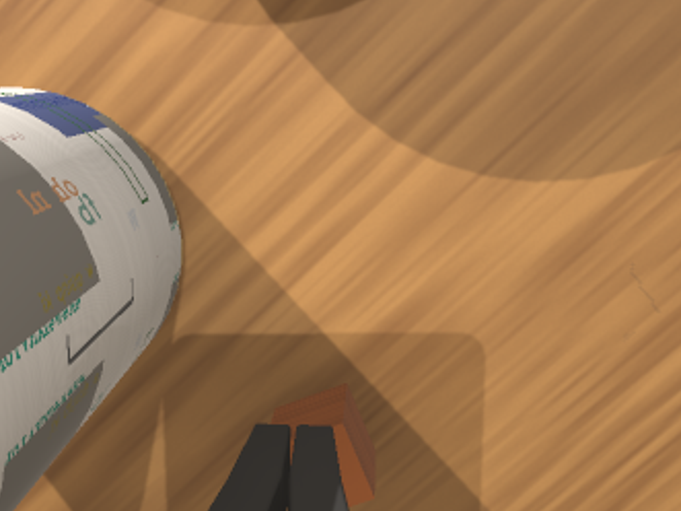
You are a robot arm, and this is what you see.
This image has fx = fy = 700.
Distance of the block at (348, 437) from the lens? I need it in metres.
Around 0.160m.
Measure how far pixel (517, 493) and pixel (636, 328) are from each other. I need it in metres.
About 0.051m.
Distance from camera to pixel (56, 38): does it exceed 0.1m?
Yep
How far into the scene is pixel (511, 425), counting from the camera? I need it in metres.
Roughly 0.178m.
